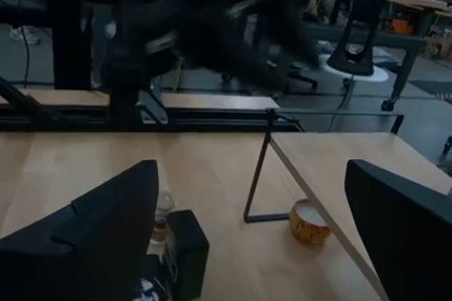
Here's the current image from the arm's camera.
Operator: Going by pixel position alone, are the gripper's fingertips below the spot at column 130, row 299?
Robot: no
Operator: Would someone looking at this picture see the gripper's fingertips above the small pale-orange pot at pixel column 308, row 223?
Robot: yes
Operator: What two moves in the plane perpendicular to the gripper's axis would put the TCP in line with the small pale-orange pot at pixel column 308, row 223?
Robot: right: 0.111 m, down: 0.247 m
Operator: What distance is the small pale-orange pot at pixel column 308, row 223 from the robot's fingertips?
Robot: ~0.402 m
